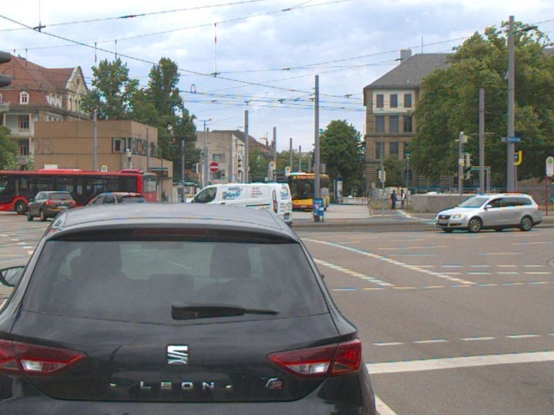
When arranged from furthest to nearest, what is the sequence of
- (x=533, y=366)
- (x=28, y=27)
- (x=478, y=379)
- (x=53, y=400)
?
(x=28, y=27) > (x=533, y=366) > (x=478, y=379) > (x=53, y=400)

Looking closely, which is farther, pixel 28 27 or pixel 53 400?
pixel 28 27

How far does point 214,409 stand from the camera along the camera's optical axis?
412 centimetres

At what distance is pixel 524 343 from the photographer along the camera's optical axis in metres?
12.4

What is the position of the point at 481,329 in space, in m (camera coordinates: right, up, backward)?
(2.44, -1.40, -13.60)

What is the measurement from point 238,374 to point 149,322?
38 centimetres

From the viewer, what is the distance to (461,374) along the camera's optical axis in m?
10.0

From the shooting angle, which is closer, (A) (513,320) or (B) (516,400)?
(B) (516,400)

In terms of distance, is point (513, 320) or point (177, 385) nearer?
point (177, 385)

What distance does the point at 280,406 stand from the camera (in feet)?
14.2

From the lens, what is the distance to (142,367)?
4118 mm

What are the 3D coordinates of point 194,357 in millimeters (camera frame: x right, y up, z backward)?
(-313, -539, -4164)

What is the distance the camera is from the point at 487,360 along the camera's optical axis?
1093 cm

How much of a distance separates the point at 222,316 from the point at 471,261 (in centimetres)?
2378

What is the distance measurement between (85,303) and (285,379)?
2.70 feet

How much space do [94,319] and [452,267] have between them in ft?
71.2

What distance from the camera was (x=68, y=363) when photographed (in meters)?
4.17

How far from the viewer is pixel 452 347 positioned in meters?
11.8

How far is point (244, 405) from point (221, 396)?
0.30 feet

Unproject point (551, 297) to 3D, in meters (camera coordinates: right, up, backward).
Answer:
(4.47, -1.40, -18.65)

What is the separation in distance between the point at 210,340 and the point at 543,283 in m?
18.3

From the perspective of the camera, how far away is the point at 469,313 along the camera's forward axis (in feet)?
51.6

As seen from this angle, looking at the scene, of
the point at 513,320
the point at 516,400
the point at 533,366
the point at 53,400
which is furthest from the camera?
the point at 513,320
